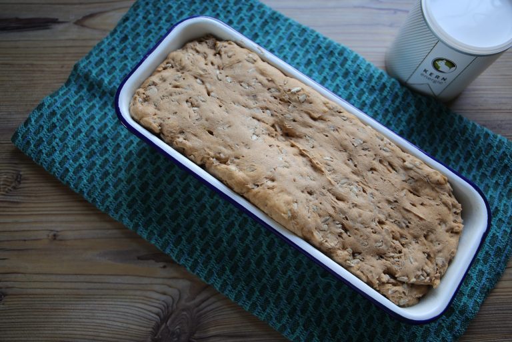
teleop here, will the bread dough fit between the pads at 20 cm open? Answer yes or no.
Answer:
yes
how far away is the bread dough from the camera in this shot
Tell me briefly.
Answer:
About 43.0 cm.
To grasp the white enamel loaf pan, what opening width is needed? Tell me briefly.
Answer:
Just about 10.6 cm.
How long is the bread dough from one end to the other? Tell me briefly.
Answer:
25.4 cm, roughly.
